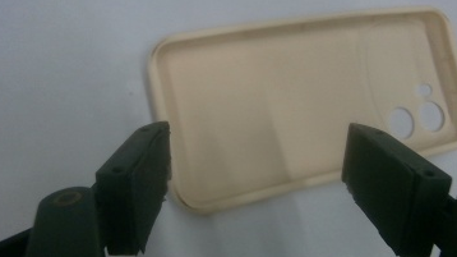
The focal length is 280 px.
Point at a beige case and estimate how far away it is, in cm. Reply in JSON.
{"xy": [263, 86], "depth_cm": 14.2}
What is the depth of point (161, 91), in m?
0.133
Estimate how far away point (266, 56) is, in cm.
14.4
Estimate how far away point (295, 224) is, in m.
0.137
